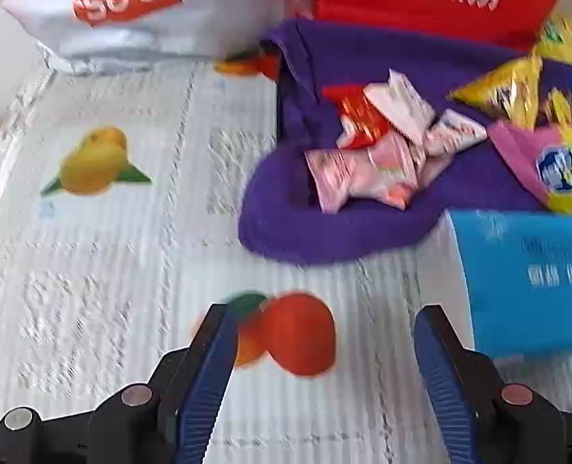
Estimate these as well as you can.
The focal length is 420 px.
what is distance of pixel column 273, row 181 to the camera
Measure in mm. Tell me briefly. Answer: Relative to the camera, pixel column 273, row 181 sits at a depth of 246 mm.
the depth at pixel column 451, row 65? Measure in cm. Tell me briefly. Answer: Pixel column 451, row 65 is at a depth of 35.9 cm.
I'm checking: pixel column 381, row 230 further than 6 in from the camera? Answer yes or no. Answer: yes
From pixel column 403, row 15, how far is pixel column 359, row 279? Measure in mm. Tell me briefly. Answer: The straight-line distance between pixel column 403, row 15 and pixel column 359, row 279 is 250 mm.
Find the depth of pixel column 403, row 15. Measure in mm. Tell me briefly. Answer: The distance between the lens and pixel column 403, row 15 is 337 mm.
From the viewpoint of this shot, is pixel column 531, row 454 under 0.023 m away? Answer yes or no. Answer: no
